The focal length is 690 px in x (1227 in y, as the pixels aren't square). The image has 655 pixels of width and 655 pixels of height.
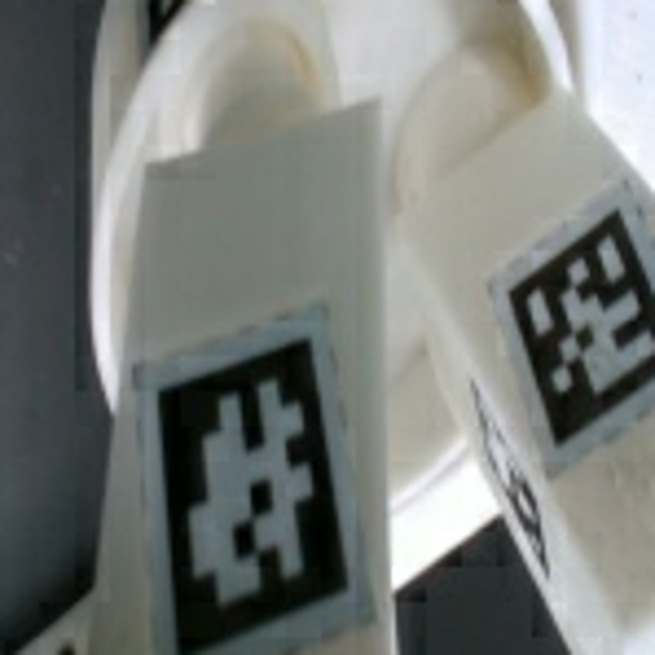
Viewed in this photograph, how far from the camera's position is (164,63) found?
117mm

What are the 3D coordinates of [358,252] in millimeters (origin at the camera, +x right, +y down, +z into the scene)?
(5, -6, 105)

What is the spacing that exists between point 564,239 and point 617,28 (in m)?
0.03

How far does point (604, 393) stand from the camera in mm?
111

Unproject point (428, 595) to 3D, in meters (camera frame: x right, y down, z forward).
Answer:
(0.039, 0.059, 0.270)

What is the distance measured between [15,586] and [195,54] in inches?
5.32

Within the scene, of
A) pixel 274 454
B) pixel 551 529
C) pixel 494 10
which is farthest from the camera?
pixel 494 10

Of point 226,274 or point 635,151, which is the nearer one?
point 226,274

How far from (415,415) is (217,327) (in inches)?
3.85

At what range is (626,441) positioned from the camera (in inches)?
4.23

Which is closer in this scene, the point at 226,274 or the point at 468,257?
the point at 226,274

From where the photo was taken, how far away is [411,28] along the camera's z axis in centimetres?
14.8

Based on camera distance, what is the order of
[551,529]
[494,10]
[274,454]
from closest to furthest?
1. [274,454]
2. [551,529]
3. [494,10]

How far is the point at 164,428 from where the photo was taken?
9.7cm

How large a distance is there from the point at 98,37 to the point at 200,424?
0.07 m

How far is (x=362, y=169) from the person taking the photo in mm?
110

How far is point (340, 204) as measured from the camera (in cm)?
10.7

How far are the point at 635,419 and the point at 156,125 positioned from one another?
84 millimetres

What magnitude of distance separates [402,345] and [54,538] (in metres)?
0.11

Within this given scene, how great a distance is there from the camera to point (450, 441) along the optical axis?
18.4cm

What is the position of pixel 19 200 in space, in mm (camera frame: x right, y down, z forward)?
(-69, -16, 156)

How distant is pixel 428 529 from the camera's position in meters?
0.19
